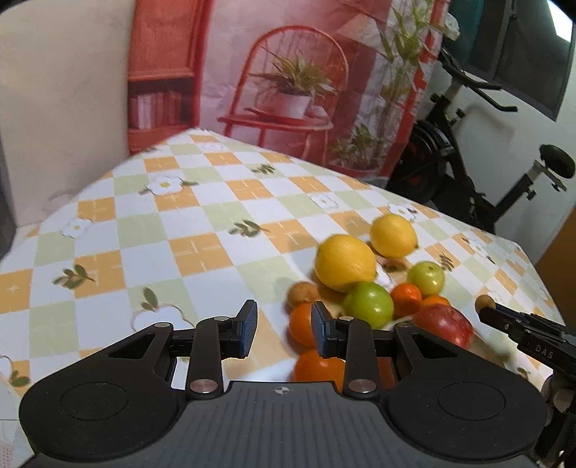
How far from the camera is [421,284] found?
0.885 ft

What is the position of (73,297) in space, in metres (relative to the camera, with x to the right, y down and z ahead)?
(-0.196, 0.051, 0.194)

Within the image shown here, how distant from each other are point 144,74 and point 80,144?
0.49 m

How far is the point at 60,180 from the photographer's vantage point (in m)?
0.82

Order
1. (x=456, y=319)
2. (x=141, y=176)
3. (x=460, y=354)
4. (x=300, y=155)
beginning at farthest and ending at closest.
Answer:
1. (x=300, y=155)
2. (x=141, y=176)
3. (x=456, y=319)
4. (x=460, y=354)

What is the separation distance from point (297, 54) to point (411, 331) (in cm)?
90.3

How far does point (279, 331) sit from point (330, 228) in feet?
0.59

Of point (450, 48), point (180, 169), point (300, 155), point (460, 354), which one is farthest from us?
point (450, 48)

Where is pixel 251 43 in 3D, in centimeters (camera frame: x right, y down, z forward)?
(-9.2, -59.2, 63.3)

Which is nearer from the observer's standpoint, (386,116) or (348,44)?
(348,44)

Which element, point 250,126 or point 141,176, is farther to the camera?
point 250,126

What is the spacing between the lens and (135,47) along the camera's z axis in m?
0.49

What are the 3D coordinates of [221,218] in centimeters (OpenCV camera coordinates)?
(-7.6, -3.1, 33.1)

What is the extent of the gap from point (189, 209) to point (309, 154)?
80.4 cm

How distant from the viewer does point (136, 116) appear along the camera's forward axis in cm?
62.3

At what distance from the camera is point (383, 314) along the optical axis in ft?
0.72

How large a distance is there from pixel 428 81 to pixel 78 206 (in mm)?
1452

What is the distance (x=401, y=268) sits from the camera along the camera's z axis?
0.33 metres

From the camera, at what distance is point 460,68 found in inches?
38.80

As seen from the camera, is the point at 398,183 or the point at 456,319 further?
the point at 398,183

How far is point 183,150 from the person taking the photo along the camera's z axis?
0.46 m

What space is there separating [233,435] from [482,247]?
57.4cm

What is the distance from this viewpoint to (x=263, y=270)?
0.28m
